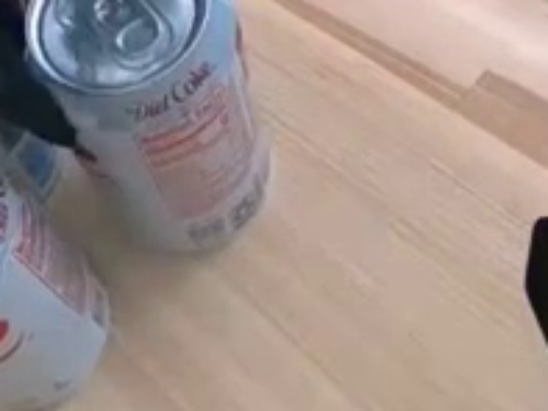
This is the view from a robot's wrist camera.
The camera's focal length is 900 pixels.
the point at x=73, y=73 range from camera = 245 millimeters
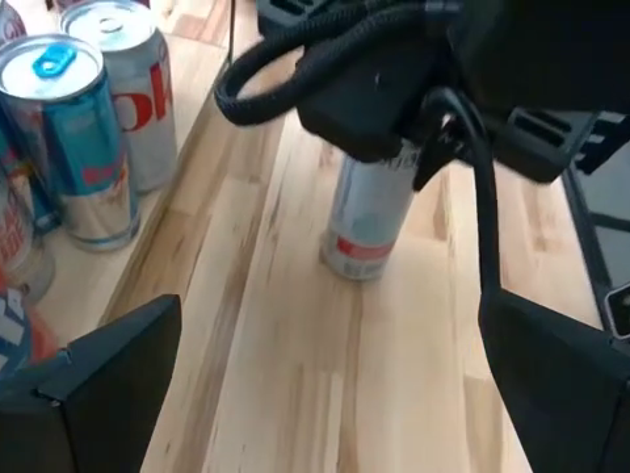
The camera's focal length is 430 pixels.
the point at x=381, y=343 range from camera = 342 millimeters
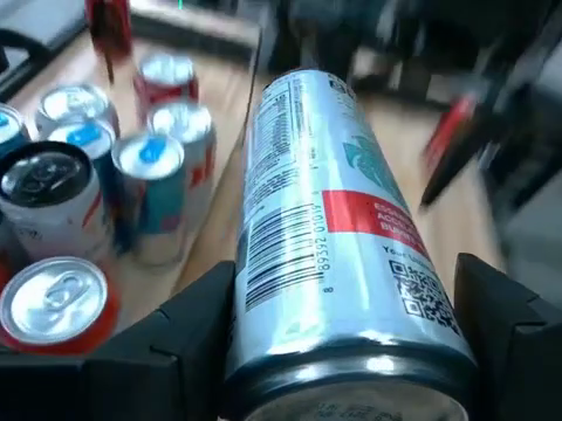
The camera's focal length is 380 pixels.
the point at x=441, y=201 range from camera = 578 millimeters
